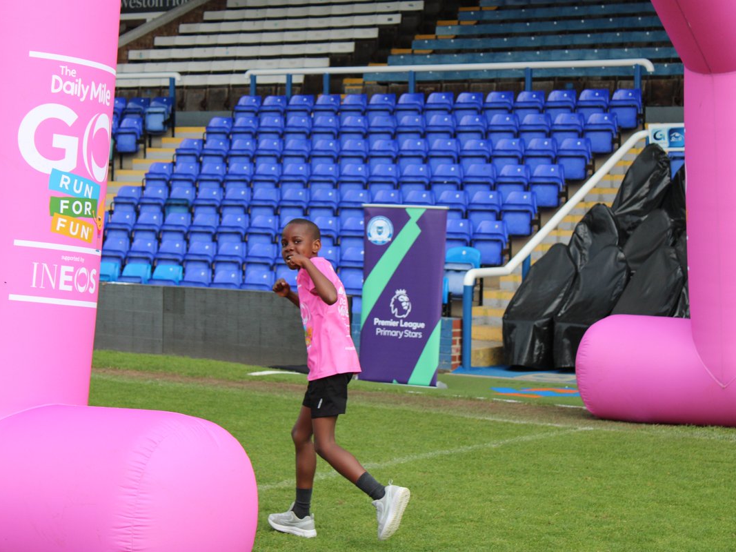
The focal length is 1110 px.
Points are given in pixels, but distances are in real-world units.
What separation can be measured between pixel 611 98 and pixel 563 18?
510 centimetres

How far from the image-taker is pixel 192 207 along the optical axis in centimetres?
1736

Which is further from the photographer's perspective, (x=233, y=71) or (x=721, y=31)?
(x=233, y=71)

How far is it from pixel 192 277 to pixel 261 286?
3.84ft

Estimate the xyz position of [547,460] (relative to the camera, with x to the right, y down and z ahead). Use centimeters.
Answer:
(116, 119, 718)

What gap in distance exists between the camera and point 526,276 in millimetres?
13930

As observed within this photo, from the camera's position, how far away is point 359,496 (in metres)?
6.04

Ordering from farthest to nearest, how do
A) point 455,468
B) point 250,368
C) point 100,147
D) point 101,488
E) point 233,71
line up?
1. point 233,71
2. point 250,368
3. point 455,468
4. point 100,147
5. point 101,488

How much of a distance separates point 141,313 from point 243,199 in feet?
11.2

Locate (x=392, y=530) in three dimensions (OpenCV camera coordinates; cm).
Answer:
(11, 113, 492)

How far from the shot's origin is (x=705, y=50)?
8.01 m

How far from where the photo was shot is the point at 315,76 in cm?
2204

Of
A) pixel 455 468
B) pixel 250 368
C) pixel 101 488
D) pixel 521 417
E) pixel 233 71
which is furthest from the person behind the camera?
pixel 233 71

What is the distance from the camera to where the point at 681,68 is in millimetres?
18624

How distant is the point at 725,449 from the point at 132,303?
8620mm

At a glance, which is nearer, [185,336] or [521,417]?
[521,417]

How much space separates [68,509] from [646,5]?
808 inches

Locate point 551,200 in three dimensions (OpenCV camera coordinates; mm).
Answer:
(2560, -1054, 15523)

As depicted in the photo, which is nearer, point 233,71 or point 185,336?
point 185,336

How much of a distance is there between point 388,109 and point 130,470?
1515cm

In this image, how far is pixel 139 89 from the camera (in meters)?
23.8

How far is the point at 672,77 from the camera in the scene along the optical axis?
736 inches

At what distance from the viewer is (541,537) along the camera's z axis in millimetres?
5146
